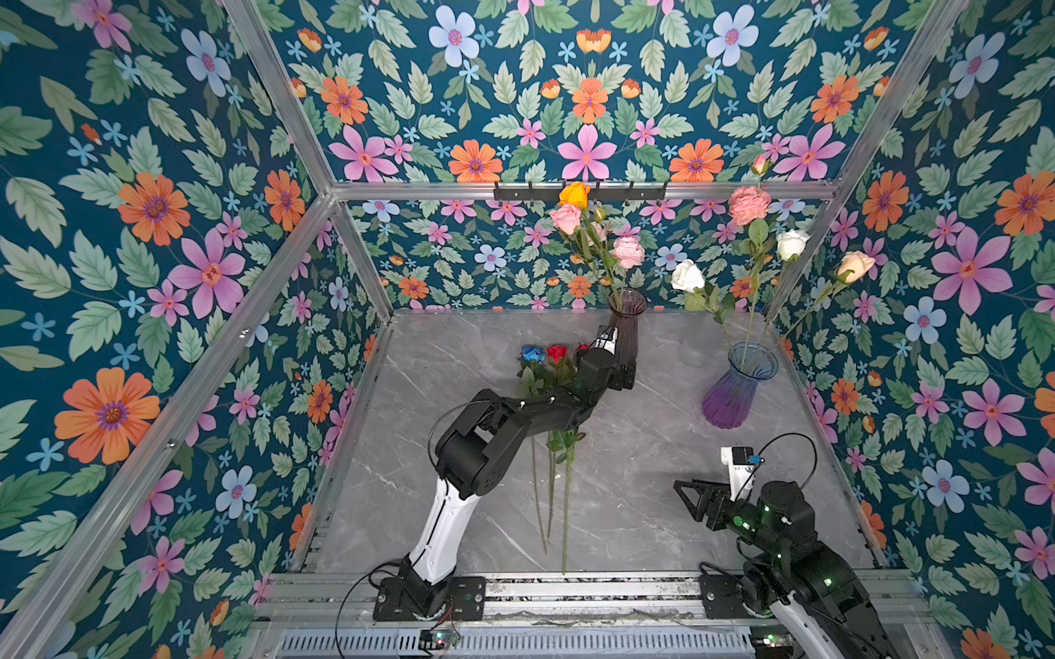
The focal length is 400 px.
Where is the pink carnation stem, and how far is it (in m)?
(751, 208), 0.758 m
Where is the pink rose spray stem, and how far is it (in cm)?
(568, 219), 80.4 cm
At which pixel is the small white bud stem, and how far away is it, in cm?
(791, 243), 74.7 cm
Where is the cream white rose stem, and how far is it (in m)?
(854, 264), 0.718 m
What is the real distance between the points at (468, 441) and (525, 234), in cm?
65.4
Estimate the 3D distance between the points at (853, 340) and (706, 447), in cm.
41.7
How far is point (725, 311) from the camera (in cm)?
79.5
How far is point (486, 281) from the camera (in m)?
1.18
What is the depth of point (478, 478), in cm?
54.2
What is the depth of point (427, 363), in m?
1.10
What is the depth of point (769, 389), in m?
1.06
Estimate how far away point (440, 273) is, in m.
1.15
